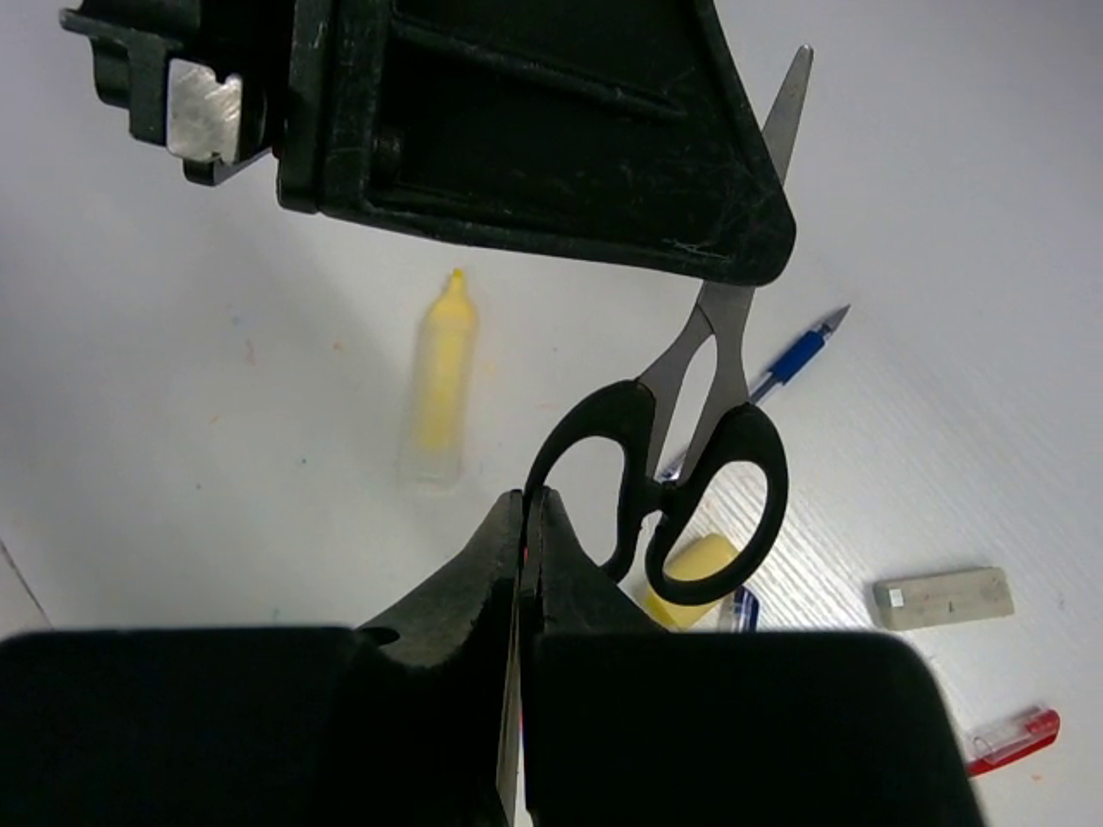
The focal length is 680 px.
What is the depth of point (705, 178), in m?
0.11
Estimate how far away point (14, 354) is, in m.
0.31
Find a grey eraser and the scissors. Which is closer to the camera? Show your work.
Grey eraser: at (978, 593), depth ~ 29.1 cm
Scissors: at (629, 412), depth ~ 14.0 cm
Compare the depths: 14.0 < 29.1
Answer: scissors
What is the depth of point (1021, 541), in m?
0.30
